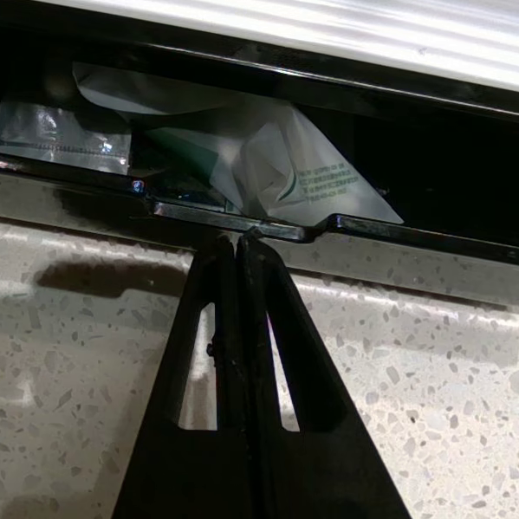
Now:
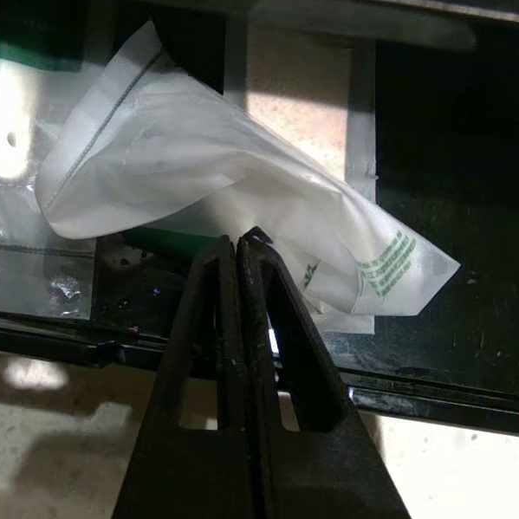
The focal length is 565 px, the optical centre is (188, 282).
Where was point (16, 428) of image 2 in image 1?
[25, 428]
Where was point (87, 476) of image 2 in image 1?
[87, 472]
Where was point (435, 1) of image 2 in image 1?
[375, 84]
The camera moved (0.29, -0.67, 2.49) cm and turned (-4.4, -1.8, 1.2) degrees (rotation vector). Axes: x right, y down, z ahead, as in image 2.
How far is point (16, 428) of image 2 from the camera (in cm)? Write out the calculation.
In image 1: (25, 428)
Lens distortion: small
Corrected for the turn = (25, 428) rotated by (4.4, 1.8, -1.2) degrees = (49, 385)
Parallax in y = 385 - 428 = -43 px
Pixels from centre = 385 - 282 = 103 px
Depth = (focal length * move down - pixels from centre * move ahead) / parallax = (565 * (-0.67) - 103 * 2.49) / (-43) = (-378.55 - 256.47) / (-43) = -635.02 / (-43) = 14.8 cm
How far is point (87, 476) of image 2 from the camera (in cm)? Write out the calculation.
In image 1: (87, 472)
Lens distortion: small
Corrected for the turn = (87, 472) rotated by (4.4, 1.8, -1.2) degrees = (111, 426)
Parallax in y = 426 - 476 = -50 px
Pixels from centre = 426 - 282 = 144 px
Depth = (focal length * move down - pixels from centre * move ahead) / parallax = (565 * (-0.67) - 144 * 2.49) / (-50) = (-378.55 - 358.56) / (-50) = -737.11 / (-50) = 14.7 cm
